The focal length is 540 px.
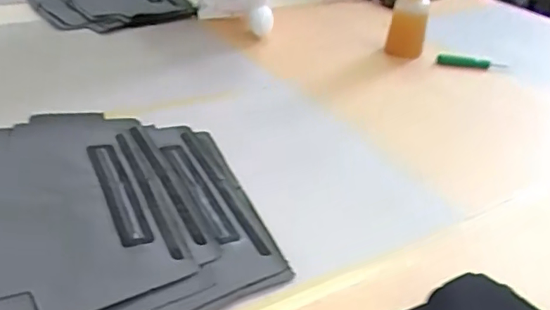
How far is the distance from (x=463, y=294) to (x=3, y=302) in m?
0.343

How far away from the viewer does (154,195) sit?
0.519 m

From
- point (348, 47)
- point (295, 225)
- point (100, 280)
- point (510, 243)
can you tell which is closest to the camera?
point (100, 280)

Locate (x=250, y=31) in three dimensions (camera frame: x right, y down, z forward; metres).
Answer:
(-0.042, -0.212, 0.935)

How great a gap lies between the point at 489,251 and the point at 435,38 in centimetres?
49.1

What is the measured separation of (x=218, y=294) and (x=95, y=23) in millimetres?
629

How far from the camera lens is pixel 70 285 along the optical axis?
419 mm

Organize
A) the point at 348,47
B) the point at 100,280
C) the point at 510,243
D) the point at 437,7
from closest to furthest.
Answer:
the point at 100,280
the point at 510,243
the point at 348,47
the point at 437,7

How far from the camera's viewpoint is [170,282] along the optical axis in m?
0.432

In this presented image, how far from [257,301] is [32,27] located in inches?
25.36

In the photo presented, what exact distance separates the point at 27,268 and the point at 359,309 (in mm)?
262

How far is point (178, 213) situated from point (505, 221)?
30.0 cm

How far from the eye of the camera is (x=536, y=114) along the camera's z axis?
81.8 centimetres

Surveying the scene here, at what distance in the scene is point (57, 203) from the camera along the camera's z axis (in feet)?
1.641

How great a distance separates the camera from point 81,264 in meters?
0.439

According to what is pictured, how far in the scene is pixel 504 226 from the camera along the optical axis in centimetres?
49.1

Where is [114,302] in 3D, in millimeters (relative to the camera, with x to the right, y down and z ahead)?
(-120, 111, 409)

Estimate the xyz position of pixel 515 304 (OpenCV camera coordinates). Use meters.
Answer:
(0.180, 0.111, 0.408)

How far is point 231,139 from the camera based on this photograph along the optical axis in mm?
637

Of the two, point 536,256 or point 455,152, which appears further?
point 455,152

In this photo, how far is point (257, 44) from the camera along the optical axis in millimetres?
876

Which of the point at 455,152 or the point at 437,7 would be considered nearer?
the point at 455,152

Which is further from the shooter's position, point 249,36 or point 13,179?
point 249,36
